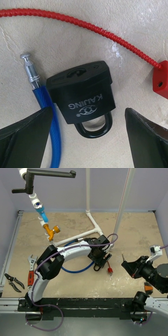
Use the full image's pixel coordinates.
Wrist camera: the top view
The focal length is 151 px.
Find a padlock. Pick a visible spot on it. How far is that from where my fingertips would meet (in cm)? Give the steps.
Where the fingertips would meet: pixel (88, 110), depth ≈ 14.8 cm
Padlock: pixel (81, 92), depth ≈ 12.6 cm
Forward = object depth - fingertip depth = 12.6 - 14.8 = -2.2 cm
Right of the fingertips ≈ -0.4 cm
Down from the fingertips ≈ -1.8 cm
Distance = √(forward² + right² + down²) = √((-2.2)² + (-0.4)² + (-1.8)²) = 2.9 cm
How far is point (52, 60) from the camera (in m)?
0.139
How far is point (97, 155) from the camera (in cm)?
21.0
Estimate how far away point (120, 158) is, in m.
0.223
